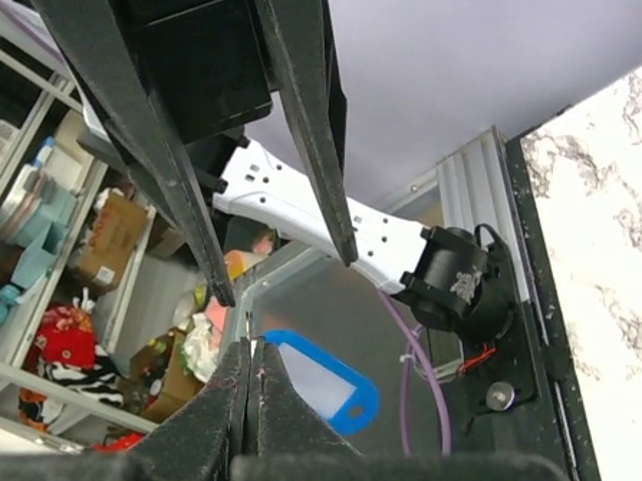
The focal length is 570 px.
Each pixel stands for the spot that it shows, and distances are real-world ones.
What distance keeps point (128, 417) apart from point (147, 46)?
2158mm

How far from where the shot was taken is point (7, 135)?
2.422 metres

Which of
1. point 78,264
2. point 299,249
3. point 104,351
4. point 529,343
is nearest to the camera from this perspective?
point 529,343

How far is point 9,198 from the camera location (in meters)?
2.166

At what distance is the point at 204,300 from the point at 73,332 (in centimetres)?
80.7

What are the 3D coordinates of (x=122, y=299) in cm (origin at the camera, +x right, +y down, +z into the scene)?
(-82.0, 24.3, 226.7)

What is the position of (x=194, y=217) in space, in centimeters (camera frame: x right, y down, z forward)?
(-3.7, -0.7, 16.2)

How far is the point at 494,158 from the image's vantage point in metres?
0.763

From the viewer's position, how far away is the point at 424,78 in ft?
2.419

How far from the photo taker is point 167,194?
0.163 metres

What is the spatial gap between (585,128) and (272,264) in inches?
22.98

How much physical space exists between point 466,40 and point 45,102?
241.5 cm

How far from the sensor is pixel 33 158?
8.016 ft

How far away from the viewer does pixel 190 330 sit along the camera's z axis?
2402 mm

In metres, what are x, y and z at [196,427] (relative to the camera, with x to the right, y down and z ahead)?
(-0.019, 0.029, 0.084)

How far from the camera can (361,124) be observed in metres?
0.797

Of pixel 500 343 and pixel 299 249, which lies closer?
pixel 500 343

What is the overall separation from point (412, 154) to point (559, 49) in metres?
0.226

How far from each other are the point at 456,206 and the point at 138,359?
190.7 centimetres

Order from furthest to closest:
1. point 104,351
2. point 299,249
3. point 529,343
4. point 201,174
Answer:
point 104,351 → point 299,249 → point 529,343 → point 201,174

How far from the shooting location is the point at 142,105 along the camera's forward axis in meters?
0.155

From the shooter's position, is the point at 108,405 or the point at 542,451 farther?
the point at 108,405

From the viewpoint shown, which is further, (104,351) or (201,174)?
(104,351)
